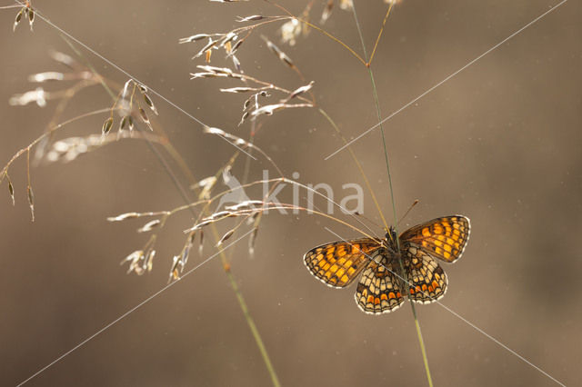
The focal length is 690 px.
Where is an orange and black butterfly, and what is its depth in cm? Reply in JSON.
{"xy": [387, 264], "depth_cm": 15.4}
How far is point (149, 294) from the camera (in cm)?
21.1
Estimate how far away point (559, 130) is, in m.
0.204
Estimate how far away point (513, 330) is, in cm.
20.2
